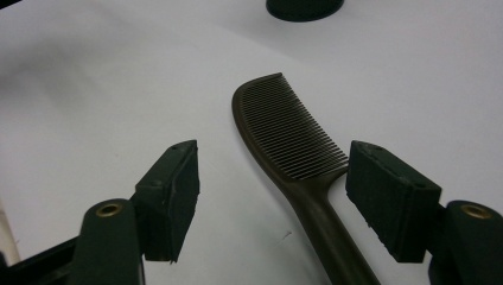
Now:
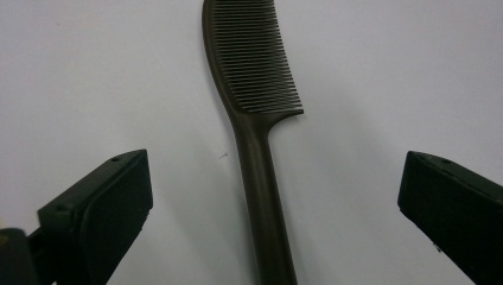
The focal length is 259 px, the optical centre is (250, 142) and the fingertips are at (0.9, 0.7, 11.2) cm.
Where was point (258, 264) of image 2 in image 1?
out of view
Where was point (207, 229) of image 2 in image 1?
out of view
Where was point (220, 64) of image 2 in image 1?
[257, 143]
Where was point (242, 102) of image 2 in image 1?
[290, 173]
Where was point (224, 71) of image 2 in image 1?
[263, 148]
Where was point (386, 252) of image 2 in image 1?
out of view
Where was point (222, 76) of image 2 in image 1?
[262, 153]
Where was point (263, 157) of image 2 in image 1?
[332, 221]
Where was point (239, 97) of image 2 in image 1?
[285, 170]
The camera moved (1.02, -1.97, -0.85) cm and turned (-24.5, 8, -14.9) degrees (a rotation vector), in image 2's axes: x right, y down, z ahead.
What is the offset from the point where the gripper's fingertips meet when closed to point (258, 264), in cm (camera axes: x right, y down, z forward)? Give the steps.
In image 1: out of view, so can't triangulate
Estimated depth ≈ 13.8 cm
Right of the camera = (x - centre x) · depth / focal length = (258 - 250) · 13.8 / 259 = 0.4 cm
Down from the camera = (y - centre y) · depth / focal length = (264 - 142) · 13.8 / 259 = 6.5 cm
From the fingertips = (right, down, depth) - fingertips = (0.4, 6.5, 13.8) - (0.9, 0.7, 11.2) = (-0.5, 5.8, 2.6) cm
Between the fingers? no
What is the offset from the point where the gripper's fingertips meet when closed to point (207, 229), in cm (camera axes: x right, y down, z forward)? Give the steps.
In image 1: out of view, so can't triangulate
Estimated depth ≈ 14.8 cm
Right of the camera = (x - centre x) · depth / focal length = (207 - 250) · 14.8 / 259 = -2.5 cm
Down from the camera = (y - centre y) · depth / focal length = (229 - 142) · 14.8 / 259 = 5.0 cm
From the fingertips = (right, down, depth) - fingertips = (-2.5, 5.0, 14.8) - (0.9, 0.7, 11.2) = (-3.4, 4.3, 3.6) cm
Between the fingers? no
